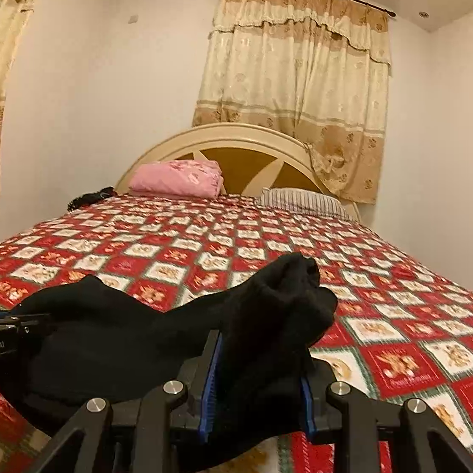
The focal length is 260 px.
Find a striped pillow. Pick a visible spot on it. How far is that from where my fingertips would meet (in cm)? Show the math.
Where the fingertips would meet: pixel (256, 341), depth ≈ 12.9 cm
Striped pillow: pixel (294, 200), depth ≈ 159.4 cm
Ahead = object depth − fingertip depth = 159.4 − 12.9 = 146.5 cm
Right of the fingertips ≈ 25.4 cm
Down from the fingertips ≈ -47.0 cm
Distance = √(ahead² + right² + down²) = √(146.5² + 25.4² + (-47.0)²) = 155.9 cm
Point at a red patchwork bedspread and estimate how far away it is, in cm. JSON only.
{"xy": [407, 333], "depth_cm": 33.7}
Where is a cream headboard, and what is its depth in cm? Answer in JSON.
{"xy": [256, 158], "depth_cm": 177.0}
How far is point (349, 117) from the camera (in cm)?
165.8
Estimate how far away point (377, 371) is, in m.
0.257
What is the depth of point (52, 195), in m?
1.562
